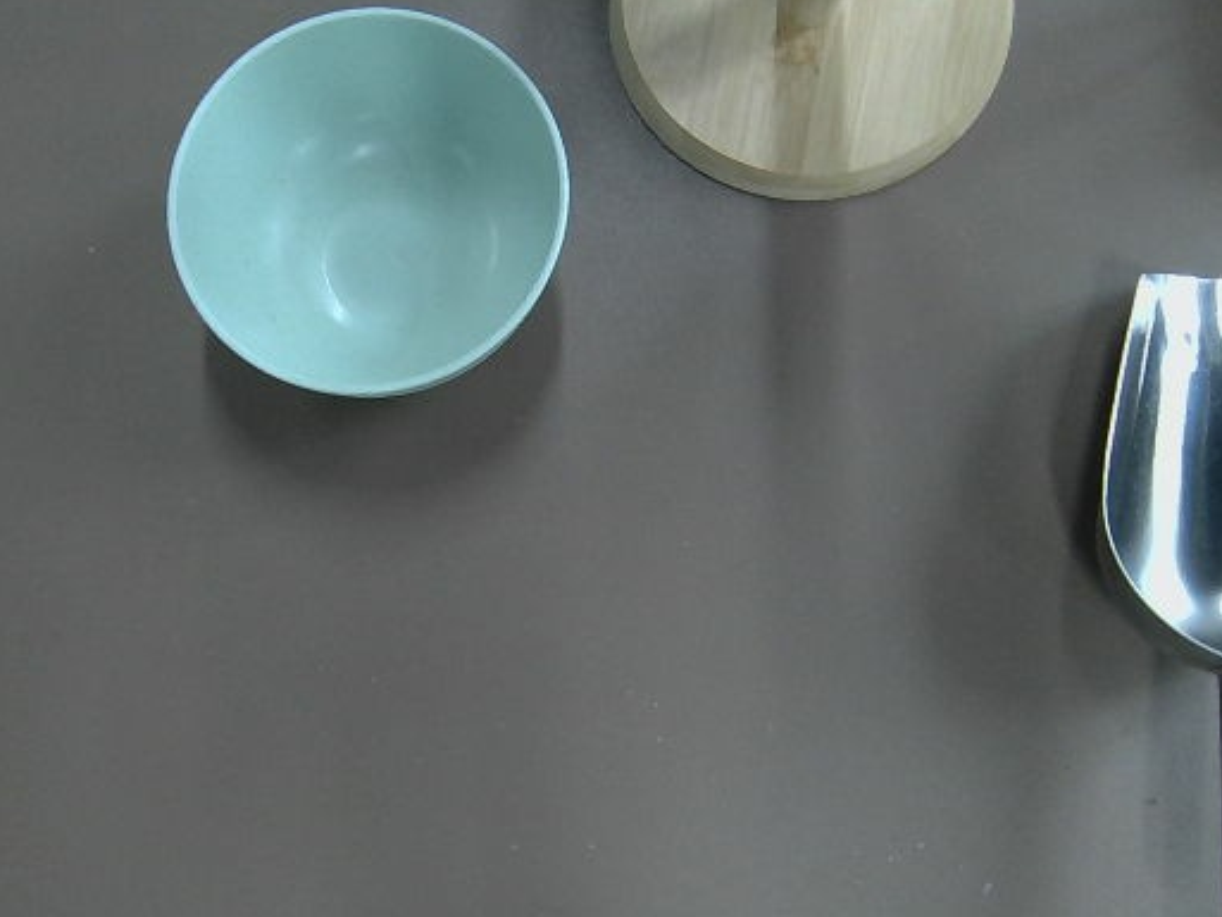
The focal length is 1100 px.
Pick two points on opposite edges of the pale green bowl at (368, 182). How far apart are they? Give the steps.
True size ≈ 13.3 cm
Edges: (167, 202), (568, 202)
Size in the image = 568 - 167 = 401 px
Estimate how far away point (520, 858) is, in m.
0.39
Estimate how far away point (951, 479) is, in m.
0.40
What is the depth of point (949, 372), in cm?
40.1
